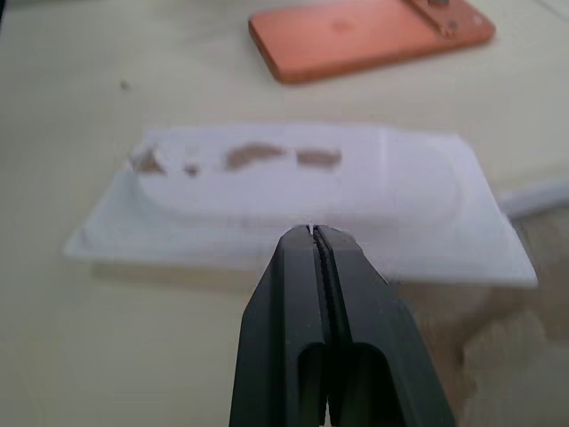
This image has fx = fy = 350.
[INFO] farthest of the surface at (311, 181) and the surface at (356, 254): The surface at (311, 181)
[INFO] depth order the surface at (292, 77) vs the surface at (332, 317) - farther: The surface at (292, 77)
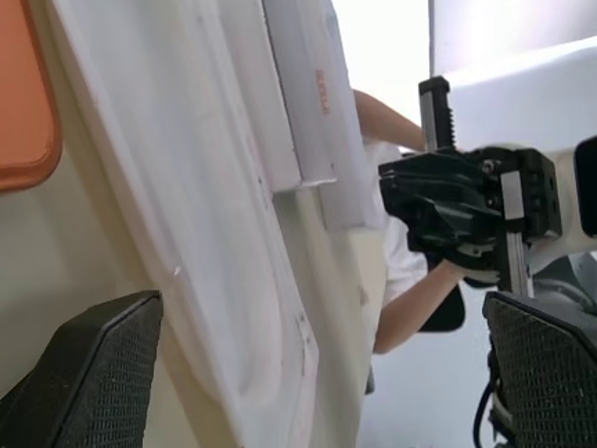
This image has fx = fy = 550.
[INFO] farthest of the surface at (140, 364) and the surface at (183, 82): The surface at (183, 82)
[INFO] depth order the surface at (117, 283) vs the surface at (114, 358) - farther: The surface at (117, 283)
